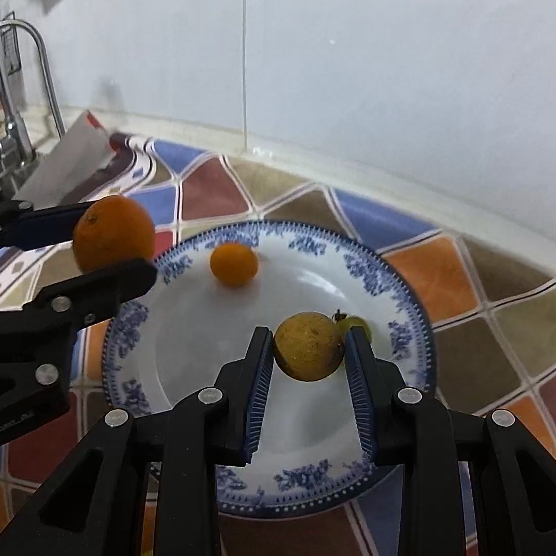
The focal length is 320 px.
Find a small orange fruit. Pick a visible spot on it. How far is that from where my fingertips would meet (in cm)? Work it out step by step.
Where the fingertips would meet: pixel (311, 337), depth ≈ 12.9 cm
Small orange fruit: pixel (233, 264), depth ≈ 22.1 cm
Ahead = object depth − fingertip depth = 22.1 − 12.9 = 9.2 cm
Right of the fingertips ≈ -5.4 cm
Down from the fingertips ≈ -2.6 cm
Distance = √(ahead² + right² + down²) = √(9.2² + (-5.4)² + (-2.6)²) = 11.0 cm
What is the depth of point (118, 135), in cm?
34.1
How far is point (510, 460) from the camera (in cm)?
4.5
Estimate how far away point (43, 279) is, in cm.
22.1
